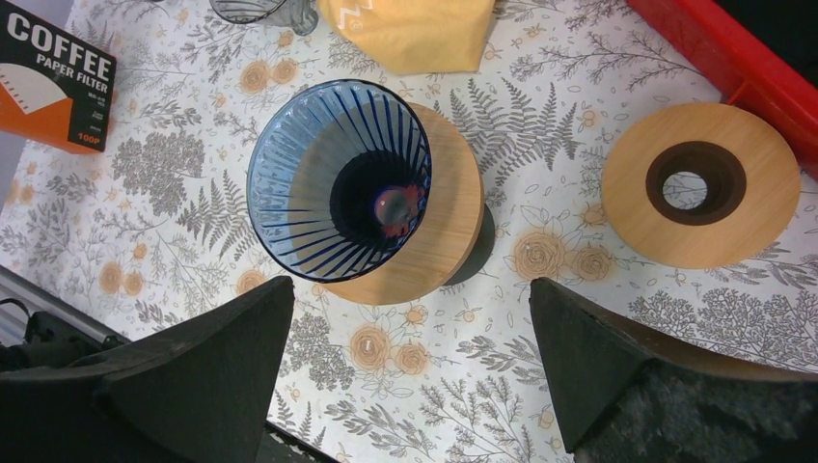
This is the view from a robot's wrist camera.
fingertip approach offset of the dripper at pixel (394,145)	9.8 cm.
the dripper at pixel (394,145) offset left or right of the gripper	0.9 cm to the left.
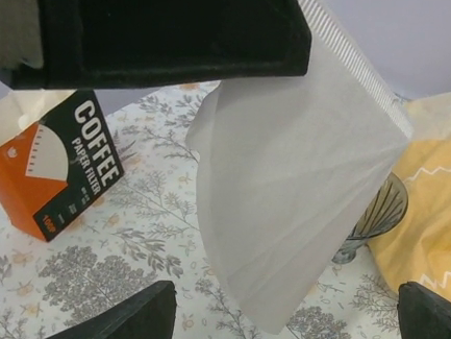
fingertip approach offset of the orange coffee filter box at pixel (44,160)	27.0 cm.
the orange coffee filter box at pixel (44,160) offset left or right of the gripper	24.7 cm to the left.
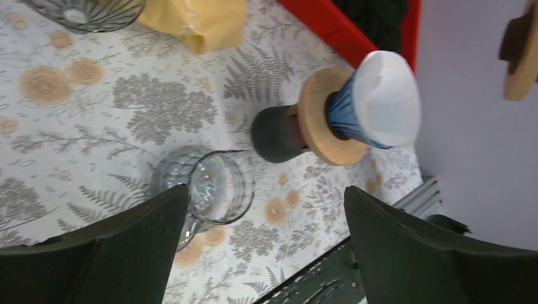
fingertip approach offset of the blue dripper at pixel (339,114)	14.3 cm.
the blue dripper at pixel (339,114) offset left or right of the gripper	7.7 cm to the right.
